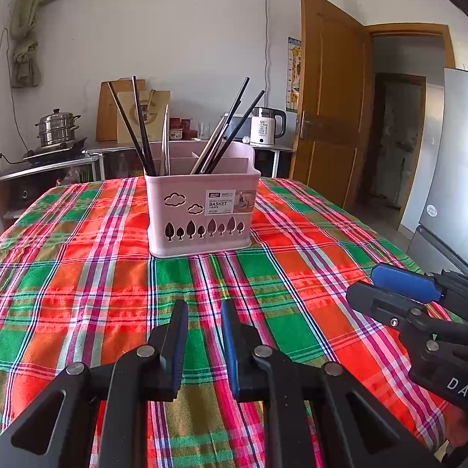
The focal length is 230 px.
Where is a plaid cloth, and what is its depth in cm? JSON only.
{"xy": [69, 286], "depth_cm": 23.8}
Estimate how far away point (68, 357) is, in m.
0.16
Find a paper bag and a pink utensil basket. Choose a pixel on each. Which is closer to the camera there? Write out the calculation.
Paper bag: pixel (153, 100), depth ≈ 112.2 cm
Pink utensil basket: pixel (197, 215), depth ≈ 29.2 cm
Depths: 29.2 < 112.2
Closer: pink utensil basket
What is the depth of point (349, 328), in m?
0.21
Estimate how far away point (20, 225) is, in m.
0.36
